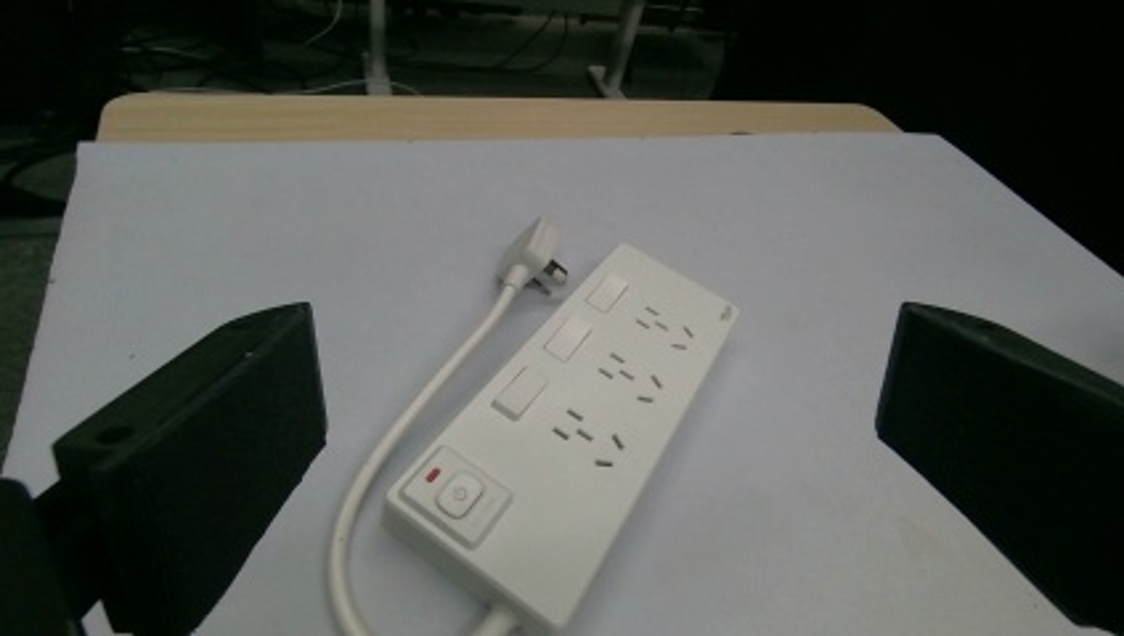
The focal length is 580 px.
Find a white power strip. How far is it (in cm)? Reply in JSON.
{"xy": [510, 502], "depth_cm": 23.6}
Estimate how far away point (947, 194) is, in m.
0.56
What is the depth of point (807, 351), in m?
0.37
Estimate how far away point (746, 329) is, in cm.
36.8
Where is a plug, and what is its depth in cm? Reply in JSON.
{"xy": [528, 266], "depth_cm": 32.9}
